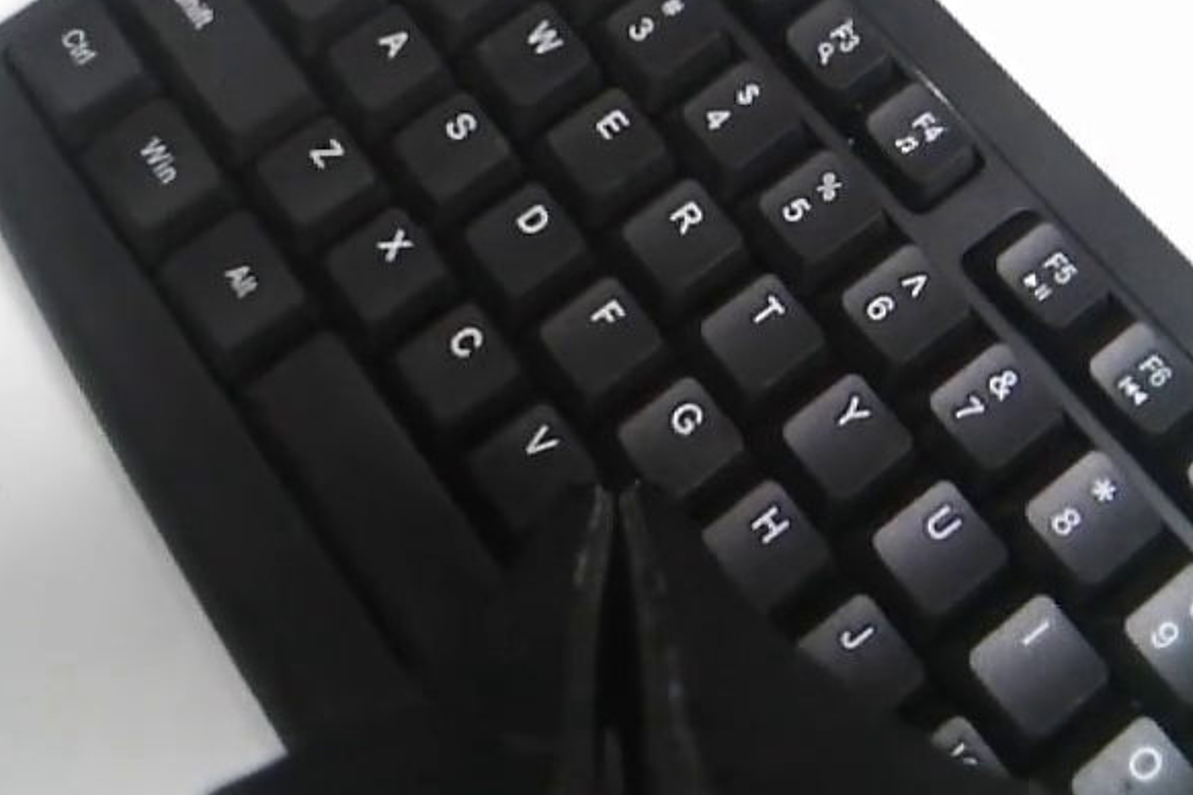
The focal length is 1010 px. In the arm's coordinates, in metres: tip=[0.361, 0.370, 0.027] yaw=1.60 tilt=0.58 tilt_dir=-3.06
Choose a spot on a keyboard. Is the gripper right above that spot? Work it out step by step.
Keyboard: pixel (427, 205)
Spot straight below the gripper: (613, 604)
Gap right in the image ~ -0.029 m
Gap up in the image ~ 0.058 m
Image right, in the arm's axes = (cos(yaw), sin(yaw)) = (cos(1.60), sin(1.60)) = (-0.029, 1.000)
Image up, in the arm's axes = (-sin(yaw), cos(yaw)) = (-1.000, -0.029)
Move = gap right * image right + gap up * image up = -0.029 * (-0.029, 1.000) + 0.058 * (-1.000, -0.029) = (-0.057, -0.031) m
Target = tip + move = (0.361, 0.370) + (-0.057, -0.031) = (0.304, 0.339) m
Distance to move = sqrt((-0.057)**2 + (-0.031)**2) = 0.065 m
Lined up (within 0.02 m)? 0.065 >= 0.02, so no
